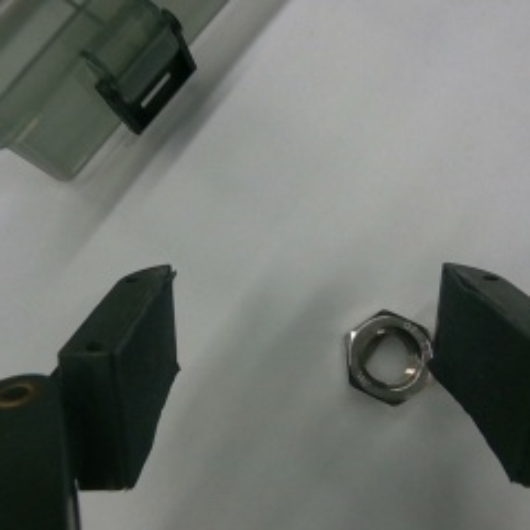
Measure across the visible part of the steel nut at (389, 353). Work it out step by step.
True size ≈ 2.3 cm
Edge pixels: (389, 312), (389, 403)
Size in pixels = 403 - 312 = 91 px
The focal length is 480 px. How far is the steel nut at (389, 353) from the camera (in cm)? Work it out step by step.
Distance from the camera = focal length × true size / size in pixels = 480 × 2.3 / 91 = 12.1 cm
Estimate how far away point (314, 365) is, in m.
0.127
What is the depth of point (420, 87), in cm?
13.8
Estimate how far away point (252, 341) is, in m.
0.130
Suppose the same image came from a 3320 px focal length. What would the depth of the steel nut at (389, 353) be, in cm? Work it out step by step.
Distance from the camera = focal length × true size / size in pixels = 3320 × 2.3 / 91 = 83.9 cm
